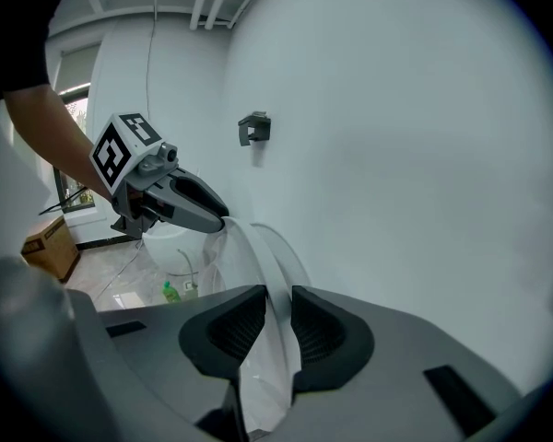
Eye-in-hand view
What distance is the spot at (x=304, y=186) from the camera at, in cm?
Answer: 48.5
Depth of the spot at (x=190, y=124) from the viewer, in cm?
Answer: 117.2
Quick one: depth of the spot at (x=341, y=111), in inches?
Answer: 12.2
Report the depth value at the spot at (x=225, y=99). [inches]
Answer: 40.5
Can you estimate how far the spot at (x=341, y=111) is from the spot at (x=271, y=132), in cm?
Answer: 35.9
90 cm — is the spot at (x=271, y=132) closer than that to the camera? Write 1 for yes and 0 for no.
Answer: 1
